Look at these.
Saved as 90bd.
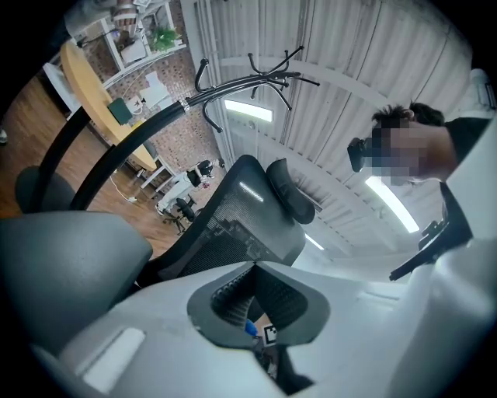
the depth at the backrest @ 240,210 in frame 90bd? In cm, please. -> Roughly 37 cm.
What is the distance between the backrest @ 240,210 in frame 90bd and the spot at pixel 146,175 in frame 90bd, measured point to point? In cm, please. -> I'd say 302 cm.
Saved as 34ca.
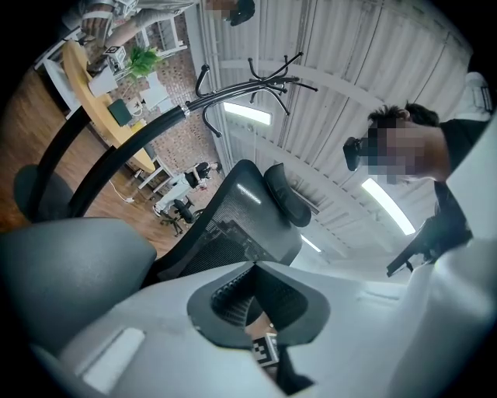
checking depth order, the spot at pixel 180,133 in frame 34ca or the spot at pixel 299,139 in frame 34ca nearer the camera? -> The spot at pixel 299,139 in frame 34ca sits closer.
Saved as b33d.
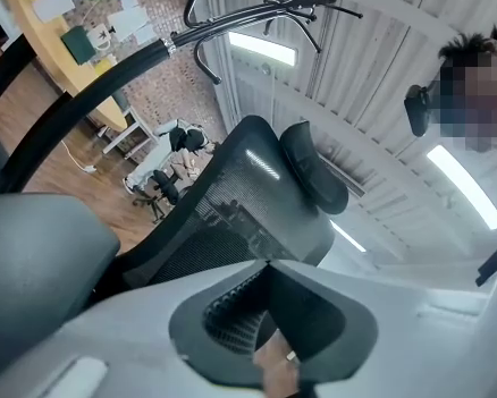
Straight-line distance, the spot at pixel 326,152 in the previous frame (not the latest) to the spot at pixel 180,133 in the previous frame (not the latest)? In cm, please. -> My estimate is 320 cm.
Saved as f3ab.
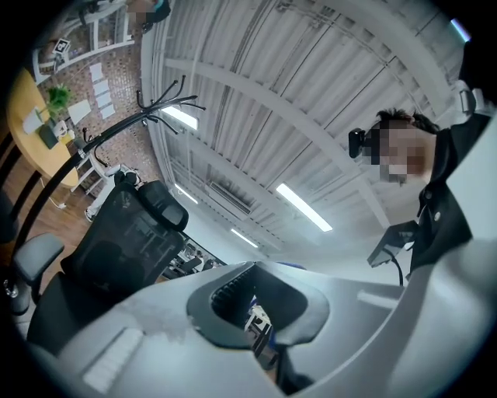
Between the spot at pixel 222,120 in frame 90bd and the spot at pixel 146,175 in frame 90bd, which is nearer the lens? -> Going with the spot at pixel 146,175 in frame 90bd.
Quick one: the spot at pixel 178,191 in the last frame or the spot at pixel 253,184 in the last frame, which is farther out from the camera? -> My answer is the spot at pixel 178,191 in the last frame.
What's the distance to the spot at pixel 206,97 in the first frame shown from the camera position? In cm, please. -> About 29 cm from the camera.
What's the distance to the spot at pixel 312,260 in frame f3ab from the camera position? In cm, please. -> It's about 278 cm away.
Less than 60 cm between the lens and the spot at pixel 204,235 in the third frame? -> yes
